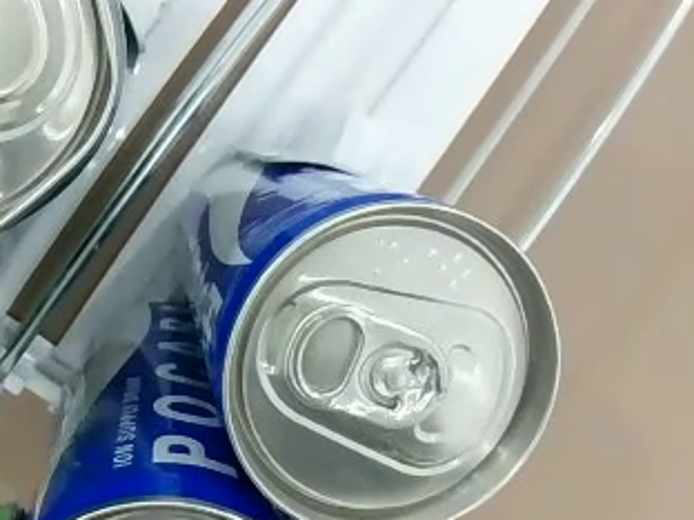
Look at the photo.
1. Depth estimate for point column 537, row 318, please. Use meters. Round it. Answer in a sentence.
The camera is separated from point column 537, row 318 by 0.12 meters.
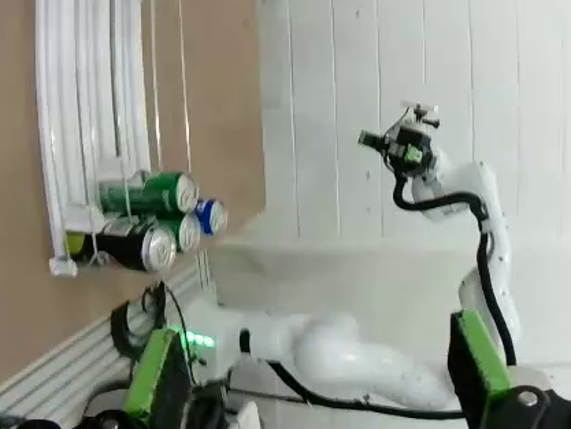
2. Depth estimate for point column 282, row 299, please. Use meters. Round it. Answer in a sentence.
The camera is separated from point column 282, row 299 by 2.40 meters.
